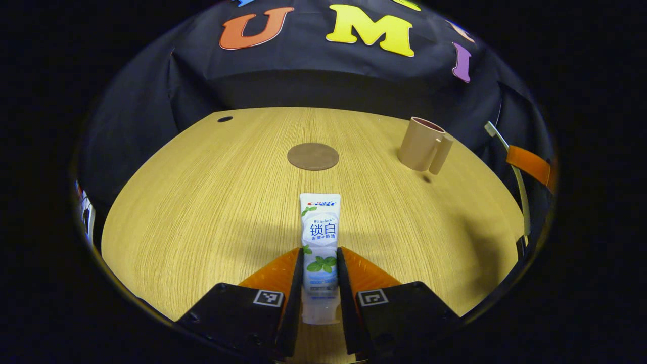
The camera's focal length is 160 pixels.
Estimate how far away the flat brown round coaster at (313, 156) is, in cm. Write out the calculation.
Actual size ≈ 9.6 cm
Edges: (286, 156), (338, 156)
Size in the image = 338 − 286 = 52 px
Depth = focal length × actual size ÷ size in the image = 160 × 9.6 ÷ 52 = 29.5 cm
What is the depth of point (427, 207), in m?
0.215
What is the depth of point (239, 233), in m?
0.160
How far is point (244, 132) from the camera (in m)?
0.361
